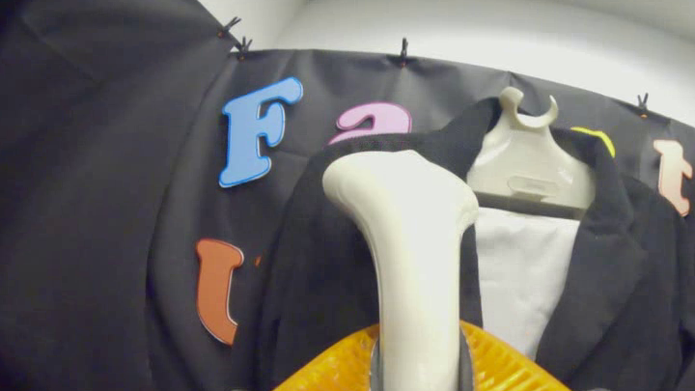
Tell me: the cream garment steamer at <418, 300> or the surface at <228, 170>, which is nearer the camera?
Going with the cream garment steamer at <418, 300>.
What is the range offset of the surface at <556, 68> behind the black jacket at <629, 273>?
68.4 cm, approximately.
how far away is the white panel at <524, 277> from the camera in this shot
18.4 cm or so.
Guess how far the surface at <624, 334> is from the lens.
Around 13.7 cm.
